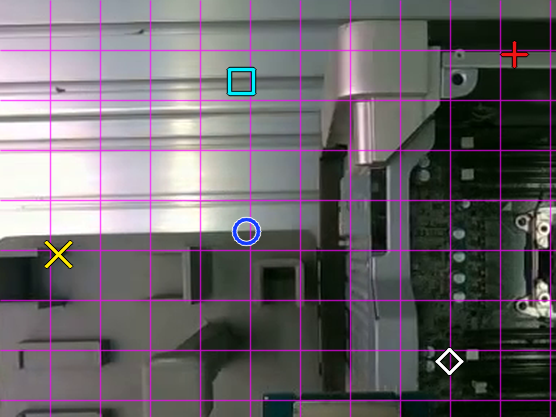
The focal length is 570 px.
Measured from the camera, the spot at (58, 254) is 39.1 cm away.
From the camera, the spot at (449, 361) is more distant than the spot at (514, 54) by 13.6 cm.
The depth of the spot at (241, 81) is 40.4 cm.
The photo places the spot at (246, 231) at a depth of 39.2 cm.
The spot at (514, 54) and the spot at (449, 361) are 21.3 cm apart.
